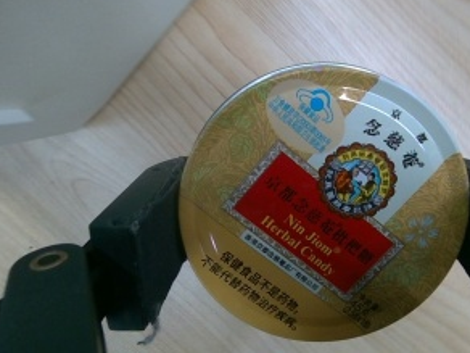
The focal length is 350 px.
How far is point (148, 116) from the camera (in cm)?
18.8
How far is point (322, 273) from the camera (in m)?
0.08
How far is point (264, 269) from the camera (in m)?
0.08
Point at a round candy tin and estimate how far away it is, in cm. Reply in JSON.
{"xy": [325, 195], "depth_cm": 7.6}
